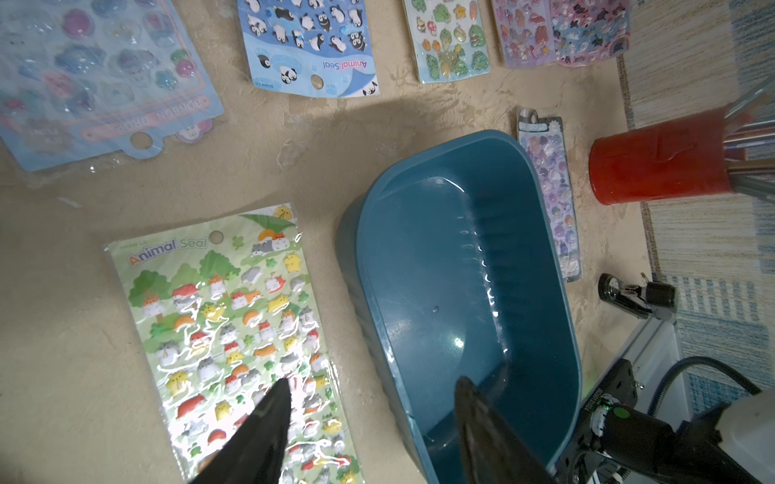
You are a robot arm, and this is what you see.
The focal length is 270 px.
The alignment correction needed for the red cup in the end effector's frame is 325 mm to the right and 20 mm up.
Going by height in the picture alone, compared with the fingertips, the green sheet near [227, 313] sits higher.
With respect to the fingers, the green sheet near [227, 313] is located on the left.
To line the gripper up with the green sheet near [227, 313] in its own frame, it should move 93 mm to the left and 30 mm down.
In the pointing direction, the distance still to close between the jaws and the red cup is 254 mm.
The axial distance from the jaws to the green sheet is 69 mm.
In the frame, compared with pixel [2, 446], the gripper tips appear higher.
